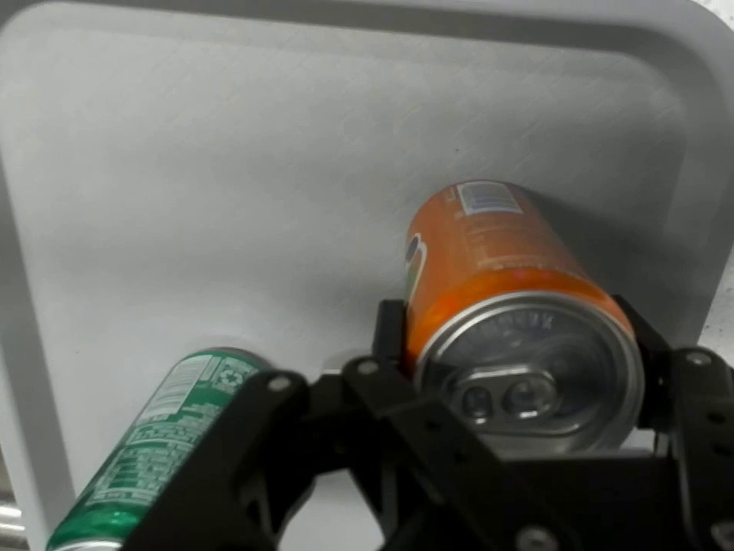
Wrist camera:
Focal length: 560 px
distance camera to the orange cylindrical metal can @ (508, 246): 14.5 cm
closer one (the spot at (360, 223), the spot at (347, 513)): the spot at (360, 223)
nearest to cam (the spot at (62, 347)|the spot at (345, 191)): the spot at (345, 191)
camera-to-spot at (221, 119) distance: 21.7 cm
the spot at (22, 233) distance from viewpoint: 24.6 cm
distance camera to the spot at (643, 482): 8.6 cm
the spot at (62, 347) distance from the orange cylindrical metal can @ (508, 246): 22.2 cm
